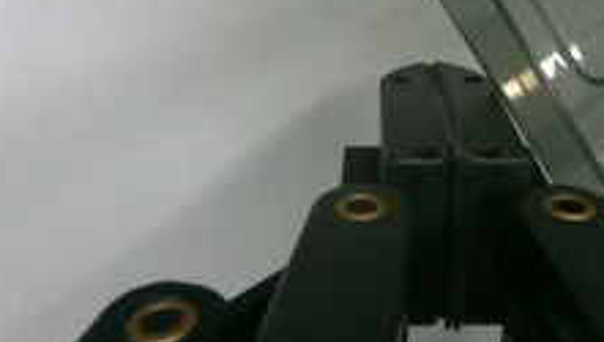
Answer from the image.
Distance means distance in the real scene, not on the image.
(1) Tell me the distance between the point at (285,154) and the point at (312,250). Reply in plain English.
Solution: A straight line from the point at (285,154) to the point at (312,250) would be 4.8 centimeters long.
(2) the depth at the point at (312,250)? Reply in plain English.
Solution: Seen from the camera, the point at (312,250) lies at a depth of 7.0 centimeters.
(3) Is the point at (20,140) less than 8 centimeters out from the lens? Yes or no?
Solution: No
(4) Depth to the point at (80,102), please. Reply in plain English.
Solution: The distance between the lens and the point at (80,102) is 12.0 centimeters.
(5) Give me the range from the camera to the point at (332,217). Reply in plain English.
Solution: The estimated depth of the point at (332,217) from the camera is 7.5 centimeters.
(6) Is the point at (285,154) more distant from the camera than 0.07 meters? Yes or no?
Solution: Yes
